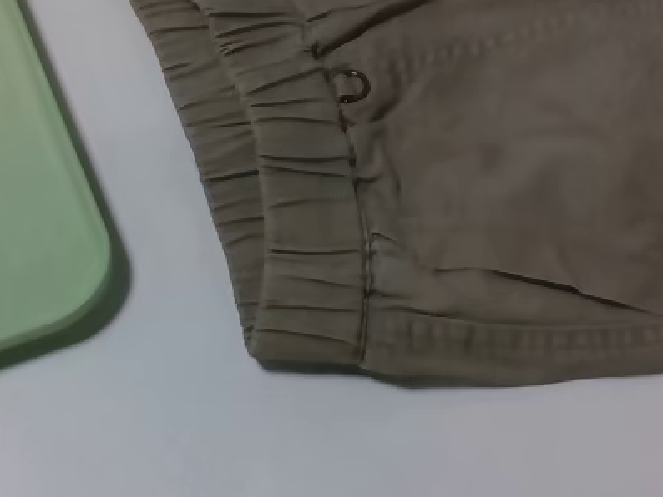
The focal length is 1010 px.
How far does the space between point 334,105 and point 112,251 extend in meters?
0.115

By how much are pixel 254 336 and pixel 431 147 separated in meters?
0.128

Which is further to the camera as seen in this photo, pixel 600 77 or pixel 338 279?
pixel 600 77

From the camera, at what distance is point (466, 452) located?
1.216ft

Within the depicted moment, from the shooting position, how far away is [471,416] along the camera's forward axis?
0.378 m

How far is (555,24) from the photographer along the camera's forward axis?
46.5 cm

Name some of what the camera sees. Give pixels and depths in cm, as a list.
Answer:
- khaki jeans (518,147): 44.8 cm

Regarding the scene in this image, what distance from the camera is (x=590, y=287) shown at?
0.404 metres

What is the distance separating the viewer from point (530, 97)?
0.464 m

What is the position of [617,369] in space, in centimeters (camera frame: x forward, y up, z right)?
(39.2, -4.6, 10.7)

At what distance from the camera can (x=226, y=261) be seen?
403mm

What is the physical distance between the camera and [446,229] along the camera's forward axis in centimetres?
41.9

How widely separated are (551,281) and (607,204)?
0.051 metres

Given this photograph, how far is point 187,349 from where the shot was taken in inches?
15.30

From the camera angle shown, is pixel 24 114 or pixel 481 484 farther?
pixel 24 114

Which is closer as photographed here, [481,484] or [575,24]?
[481,484]

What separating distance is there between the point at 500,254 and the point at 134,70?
0.617 ft

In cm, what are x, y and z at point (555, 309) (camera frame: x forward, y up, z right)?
(39.8, -2.4, 8.5)
